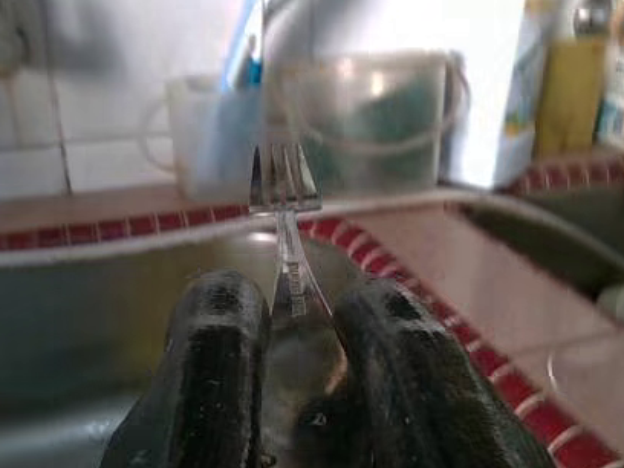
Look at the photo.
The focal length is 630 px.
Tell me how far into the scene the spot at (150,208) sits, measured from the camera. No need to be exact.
Looks like 42 centimetres.
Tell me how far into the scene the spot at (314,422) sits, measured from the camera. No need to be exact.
Looks like 9 centimetres.
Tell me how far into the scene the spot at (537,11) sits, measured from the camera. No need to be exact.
Looks like 42 centimetres.
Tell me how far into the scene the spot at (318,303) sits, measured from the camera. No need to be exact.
Looks like 11 centimetres.
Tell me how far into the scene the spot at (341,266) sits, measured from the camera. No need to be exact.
Looks like 38 centimetres.
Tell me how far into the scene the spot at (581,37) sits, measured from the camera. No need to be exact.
Looks like 54 centimetres.
